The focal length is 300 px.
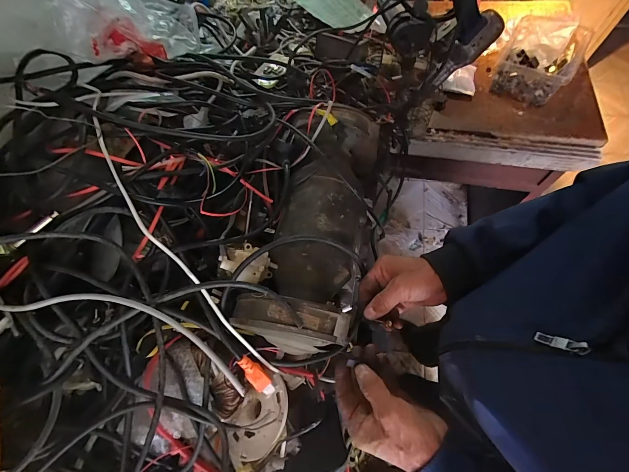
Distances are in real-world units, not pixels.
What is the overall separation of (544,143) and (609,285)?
683mm

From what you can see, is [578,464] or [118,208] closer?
[578,464]

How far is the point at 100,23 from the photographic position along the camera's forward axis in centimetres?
44.7

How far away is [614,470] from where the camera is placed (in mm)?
184

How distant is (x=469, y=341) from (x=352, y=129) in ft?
1.09

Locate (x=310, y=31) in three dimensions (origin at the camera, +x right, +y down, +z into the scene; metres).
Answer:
(-0.014, -0.693, 1.014)

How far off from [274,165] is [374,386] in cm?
35.4

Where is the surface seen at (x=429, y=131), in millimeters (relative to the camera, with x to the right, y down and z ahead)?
(299, -271, 775)

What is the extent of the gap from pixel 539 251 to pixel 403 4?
0.52 meters

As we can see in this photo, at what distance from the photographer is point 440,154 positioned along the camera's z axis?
793 mm

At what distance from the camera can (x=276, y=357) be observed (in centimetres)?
41.8

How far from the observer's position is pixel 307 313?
0.34 m

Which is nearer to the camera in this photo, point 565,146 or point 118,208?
point 118,208

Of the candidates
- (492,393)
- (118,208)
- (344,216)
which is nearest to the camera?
(492,393)

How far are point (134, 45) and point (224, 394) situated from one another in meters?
0.57

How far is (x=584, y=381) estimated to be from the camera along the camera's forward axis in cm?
20.5

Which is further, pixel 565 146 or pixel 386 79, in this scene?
pixel 565 146

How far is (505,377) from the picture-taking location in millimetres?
242

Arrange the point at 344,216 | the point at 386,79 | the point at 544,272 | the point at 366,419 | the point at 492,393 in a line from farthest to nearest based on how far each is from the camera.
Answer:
the point at 386,79
the point at 344,216
the point at 366,419
the point at 544,272
the point at 492,393

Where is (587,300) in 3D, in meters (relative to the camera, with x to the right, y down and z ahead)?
(0.206, 0.049, 0.225)

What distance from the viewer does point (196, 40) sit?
62.4cm

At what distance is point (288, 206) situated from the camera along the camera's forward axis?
448 mm
